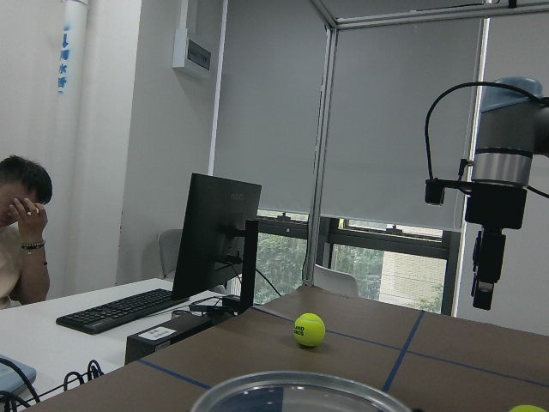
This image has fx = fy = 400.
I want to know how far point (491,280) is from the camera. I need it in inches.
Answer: 19.6 in.
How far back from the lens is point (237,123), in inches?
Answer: 113.4 in.
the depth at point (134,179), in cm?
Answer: 229.9 cm.
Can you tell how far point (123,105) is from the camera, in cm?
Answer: 224.6 cm.
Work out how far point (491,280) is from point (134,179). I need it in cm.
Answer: 211.6 cm.
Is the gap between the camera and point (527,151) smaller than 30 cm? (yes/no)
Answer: No.
